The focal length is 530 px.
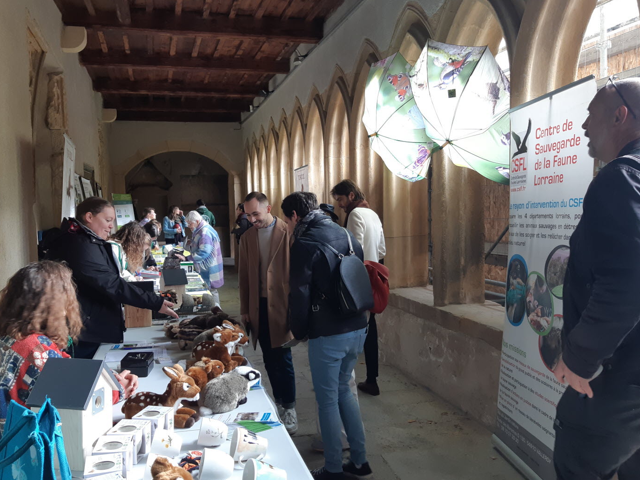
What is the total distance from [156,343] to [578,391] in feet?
6.59

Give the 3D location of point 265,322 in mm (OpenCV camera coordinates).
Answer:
(-349, 526, 3356)

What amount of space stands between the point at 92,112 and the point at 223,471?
9.15 meters

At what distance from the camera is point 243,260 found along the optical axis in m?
3.36

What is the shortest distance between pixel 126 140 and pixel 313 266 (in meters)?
12.5

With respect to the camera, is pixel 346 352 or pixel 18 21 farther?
pixel 18 21

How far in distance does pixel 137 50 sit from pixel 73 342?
678cm

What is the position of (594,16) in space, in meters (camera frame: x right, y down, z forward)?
(3.12, -2.54, 6.09)

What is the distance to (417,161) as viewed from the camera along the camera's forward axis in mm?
3557

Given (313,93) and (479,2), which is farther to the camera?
(313,93)

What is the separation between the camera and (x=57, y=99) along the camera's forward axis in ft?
18.7

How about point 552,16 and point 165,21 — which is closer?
point 552,16

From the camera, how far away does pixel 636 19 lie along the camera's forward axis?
584cm

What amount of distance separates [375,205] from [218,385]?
3.73 metres

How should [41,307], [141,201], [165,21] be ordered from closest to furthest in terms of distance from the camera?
[41,307], [165,21], [141,201]

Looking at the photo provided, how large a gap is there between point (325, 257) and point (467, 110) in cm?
124

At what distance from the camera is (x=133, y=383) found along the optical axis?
188 cm

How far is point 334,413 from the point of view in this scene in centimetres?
257

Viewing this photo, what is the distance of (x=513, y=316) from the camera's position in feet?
8.81

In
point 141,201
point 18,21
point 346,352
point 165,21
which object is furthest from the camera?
point 141,201

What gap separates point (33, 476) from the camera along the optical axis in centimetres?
96

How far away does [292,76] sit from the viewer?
8572 millimetres

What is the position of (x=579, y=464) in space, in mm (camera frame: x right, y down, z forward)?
(779, 675, 1597)
